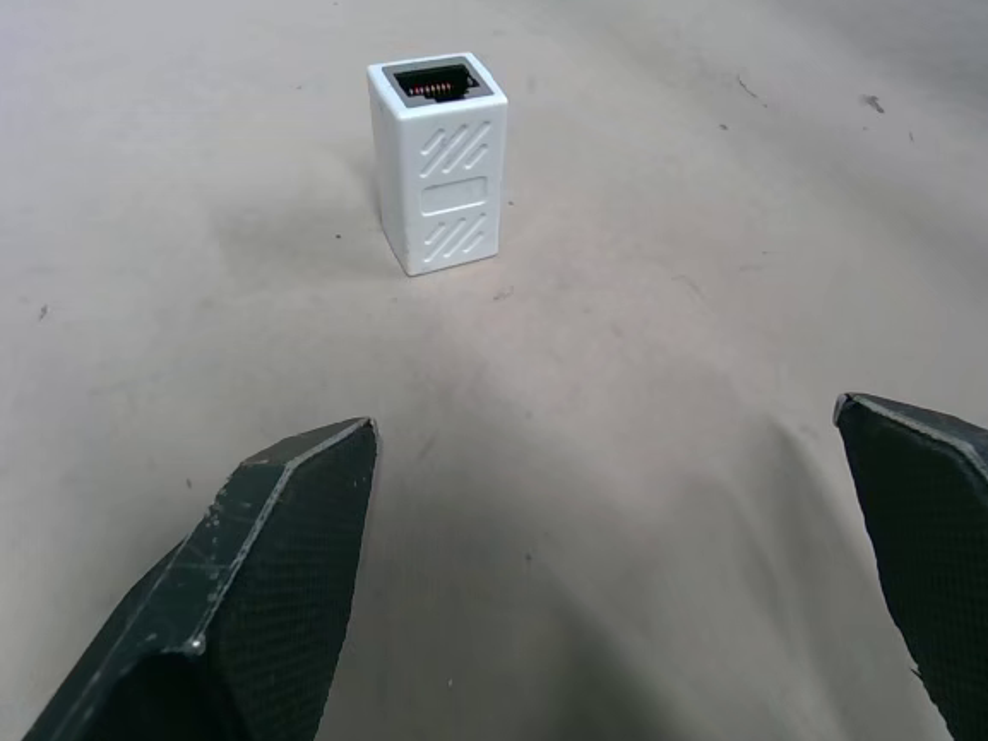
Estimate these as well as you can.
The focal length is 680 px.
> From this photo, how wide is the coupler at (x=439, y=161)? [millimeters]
24
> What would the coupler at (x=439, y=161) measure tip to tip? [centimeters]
3.8
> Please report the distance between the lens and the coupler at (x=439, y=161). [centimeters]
12.0
